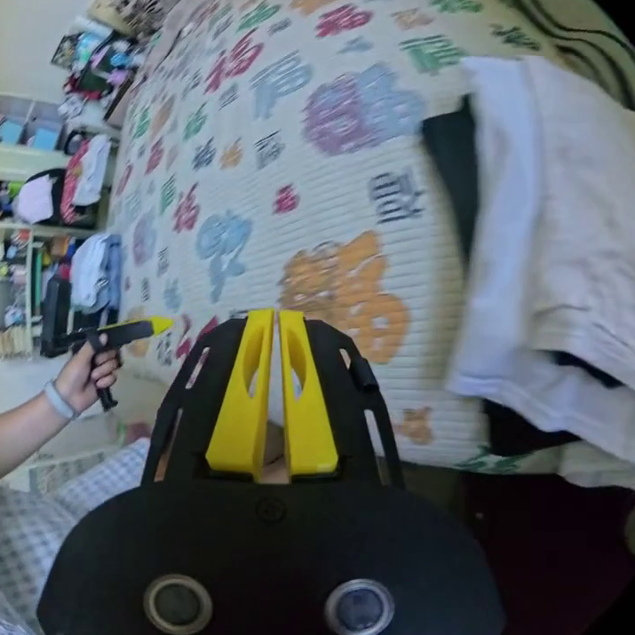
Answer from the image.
1. Pixel [452, 309]: less than 10 centimeters from camera? Answer yes or no.
No.
2. Which lies at a shorter distance from the camera: pixel [97, 240] or pixel [445, 225]? Tell me briefly.
Pretty sure it's pixel [445, 225].
3. How much distance lies between pixel [445, 225] and pixel [480, 274], point to point? No need to be exact. Tell me briefly.
The distance is about 8 centimeters.
4. Answer this for the image: pixel [480, 274] closer to the camera than pixel [133, 278]? Answer yes or no.
Yes.
